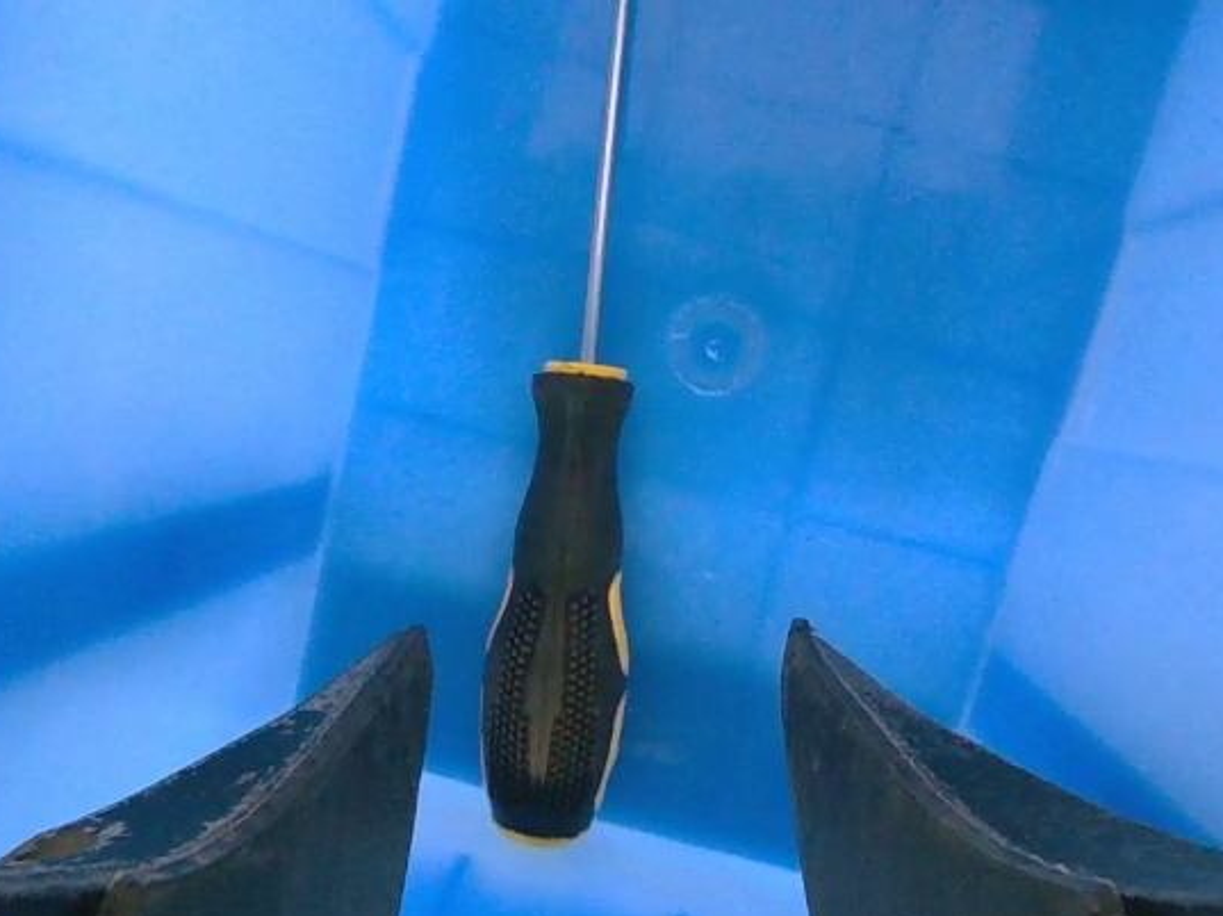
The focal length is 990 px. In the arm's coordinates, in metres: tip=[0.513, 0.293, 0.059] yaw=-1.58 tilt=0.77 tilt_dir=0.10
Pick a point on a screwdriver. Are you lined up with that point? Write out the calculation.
Screwdriver: pixel (554, 648)
Where the gripper would land if lowered vertically: (619, 624)
Offset right in the picture ≈ -0.011 m
Offset up in the picture ≈ -0.003 m
Picture right, in the arm's axes = (cos(yaw), sin(yaw)) = (cos(-1.58), sin(-1.58)) = (-0.009, -1.000)
Picture up, in the arm's axes = (-sin(yaw), cos(yaw)) = (1.000, -0.009)
Move = offset right × picture right + offset up × picture up = -0.011 × (-0.009, -1.000) + (-0.003) × (1.000, -0.009) = (-0.003, 0.011) m
Goal = tip + move = (0.513, 0.293) + (-0.003, 0.011) = (0.510, 0.304) m
Length of the move = √((-0.003)² + 0.011²) = 0.011 m
Lined up (within 0.02 m)? 0.011 < 0.02, so yes
